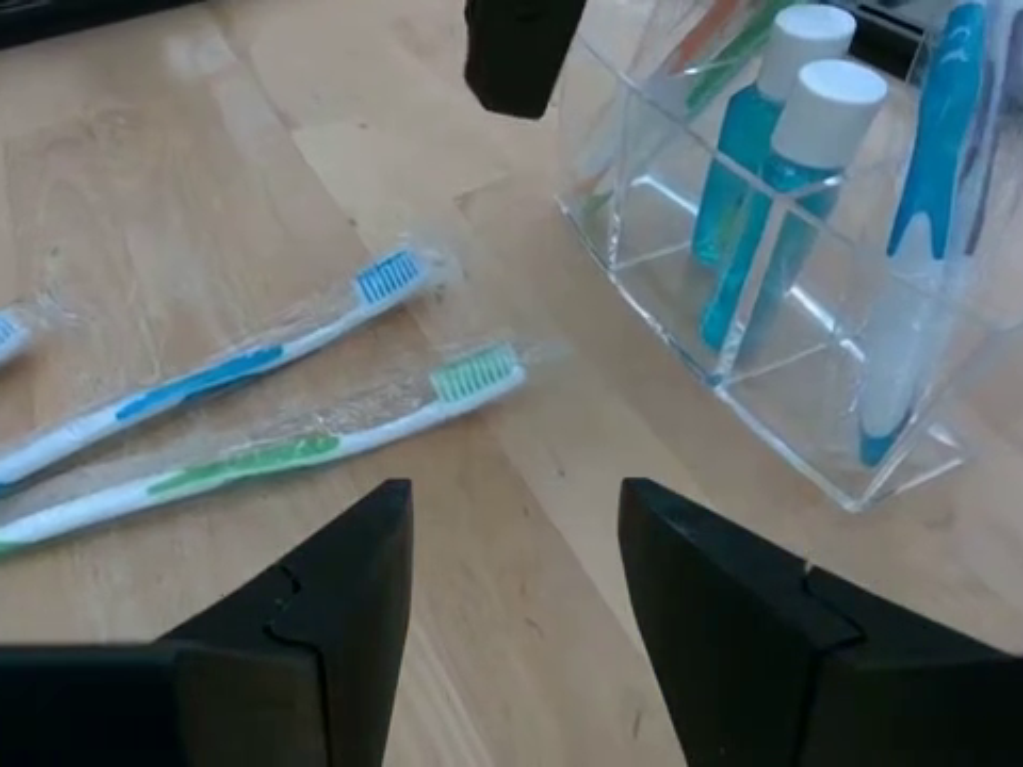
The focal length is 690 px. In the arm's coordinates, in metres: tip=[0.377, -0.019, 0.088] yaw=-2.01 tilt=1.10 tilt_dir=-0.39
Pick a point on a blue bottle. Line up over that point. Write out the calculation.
Blue bottle: pixel (808, 33)
Spot straight below the gripper: (529, 697)
Gap right in the picture ≈ 0.093 m
Gap up in the picture ≈ 0.145 m
Picture right, in the arm's axes = (cos(yaw), sin(yaw)) = (cos(-2.01), sin(-2.01)) = (-0.425, -0.905)
Picture up, in the arm's axes = (-sin(yaw), cos(yaw)) = (0.905, -0.425)
Move = gap right × picture right + gap up × picture up = 0.093 × (-0.425, -0.905) + 0.145 × (0.905, -0.425) = (0.092, -0.146) m
Target = tip + move = (0.377, -0.019) + (0.092, -0.146) = (0.469, -0.165) m
Length of the move = √(0.092² + (-0.146)²) = 0.173 m
Lined up already (within 0.02 m)? 0.173 ≥ 0.02, so no
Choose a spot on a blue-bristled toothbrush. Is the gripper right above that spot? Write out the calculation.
Blue-bristled toothbrush: pixel (391, 280)
Spot straight below the gripper: (529, 697)
Gap right in the picture ≈ -0.041 m
Gap up in the picture ≈ 0.148 m
Picture right, in the arm's axes = (cos(yaw), sin(yaw)) = (cos(-2.01), sin(-2.01)) = (-0.425, -0.905)
Picture up, in the arm's axes = (-sin(yaw), cos(yaw)) = (0.905, -0.425)
Move = gap right × picture right + gap up × picture up = -0.041 × (-0.425, -0.905) + 0.148 × (0.905, -0.425) = (0.151, -0.026) m
Target = tip + move = (0.377, -0.019) + (0.151, -0.026) = (0.528, -0.045) m
Length of the move = √(0.151² + (-0.026)²) = 0.153 m
Lined up (within 0.02 m)? 0.153 ≥ 0.02, so no
